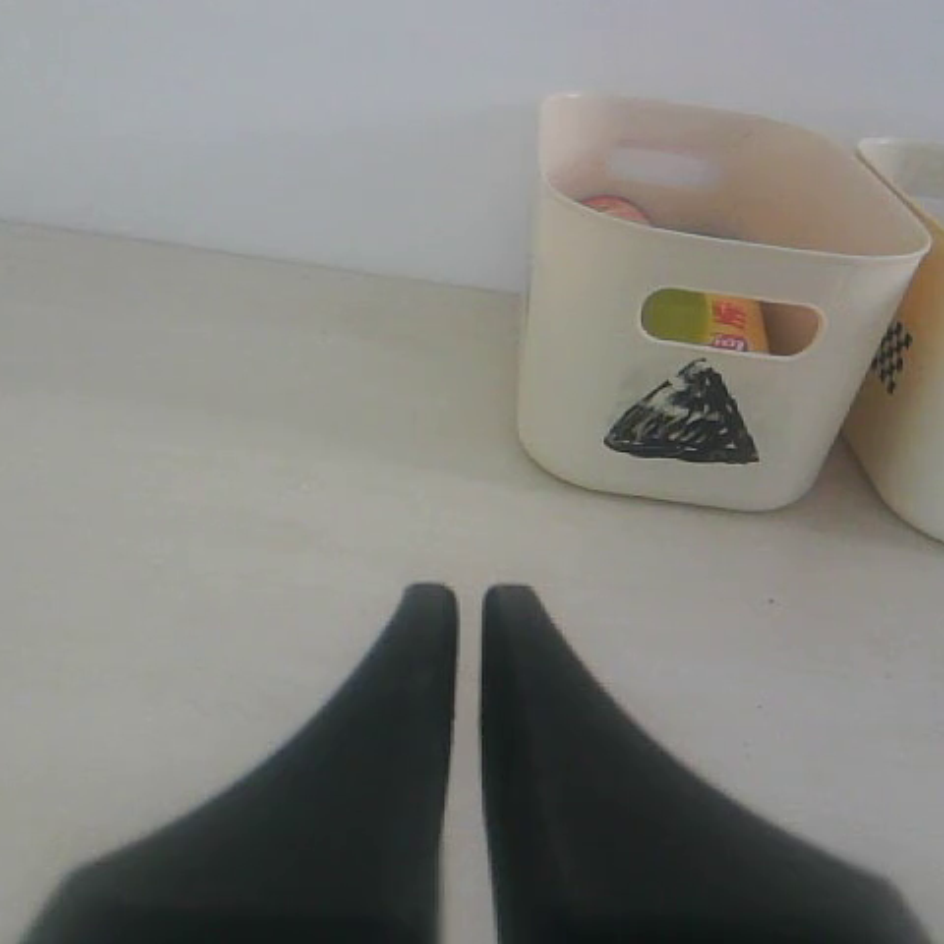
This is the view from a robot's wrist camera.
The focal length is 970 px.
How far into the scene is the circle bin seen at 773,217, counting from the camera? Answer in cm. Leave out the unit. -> 60.2
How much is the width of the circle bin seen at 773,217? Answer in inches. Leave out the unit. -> 6.1
